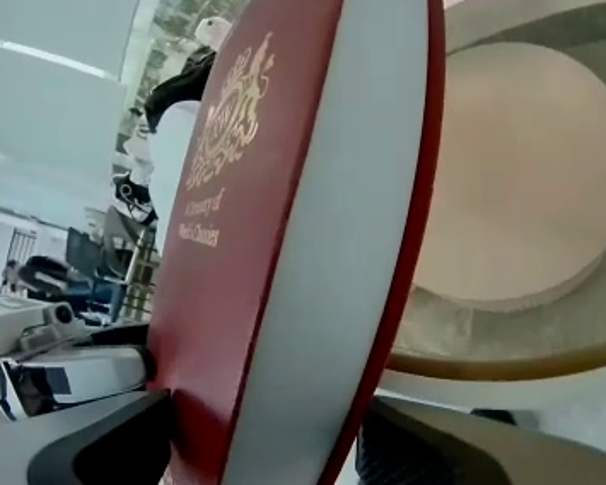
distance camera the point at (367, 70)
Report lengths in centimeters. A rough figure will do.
approximately 6cm

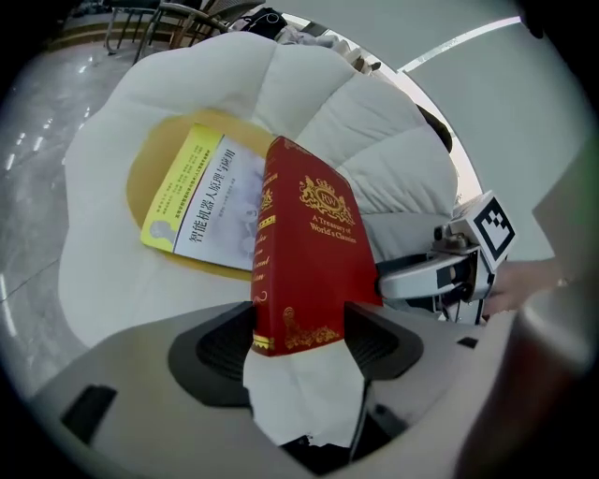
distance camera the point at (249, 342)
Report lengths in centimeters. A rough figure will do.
approximately 8cm

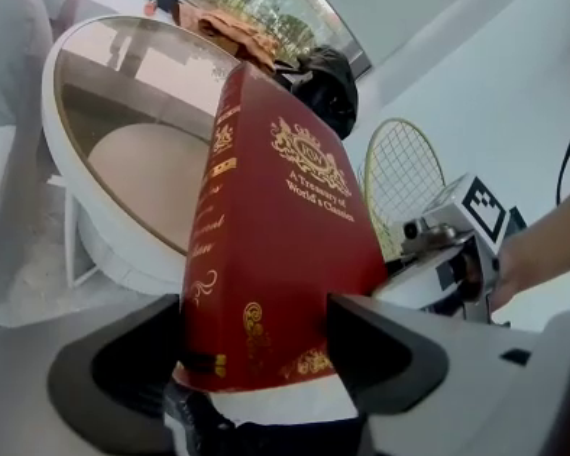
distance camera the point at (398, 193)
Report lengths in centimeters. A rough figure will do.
approximately 99cm

